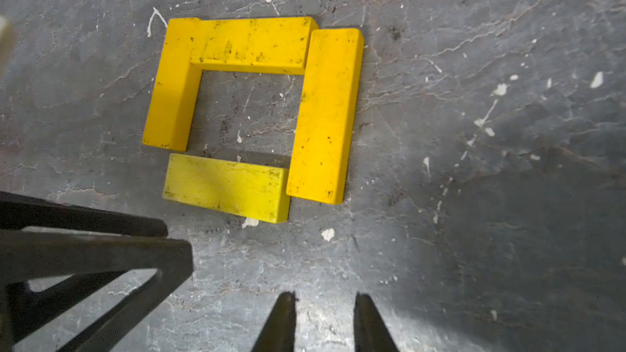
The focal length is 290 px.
Not the length, the width: how wide is the yellow block @ <335, 49>? (Unit: cm)

3.1cm

Give the true size of the yellow block @ <335, 49> along its longest axis. (Unit: cm)

8.8cm

At what distance from the camera does the yellow block @ <335, 49> appear? (Unit: cm)

15.9cm

